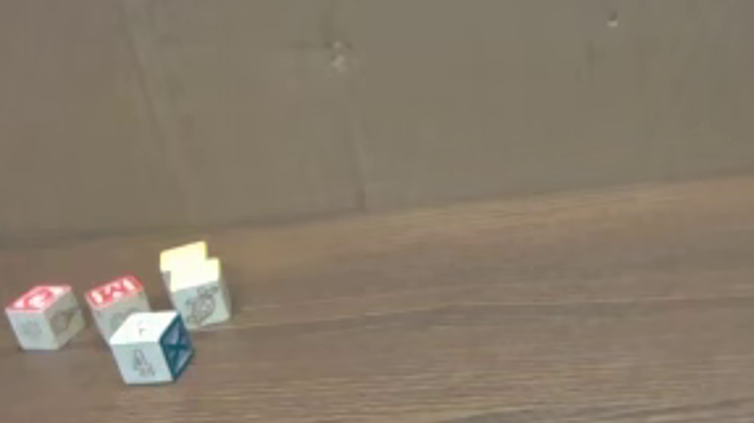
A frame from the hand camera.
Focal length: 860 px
width of the pale wooden block at <148, 342>? Tell me briefly.
4.1 centimeters wide.

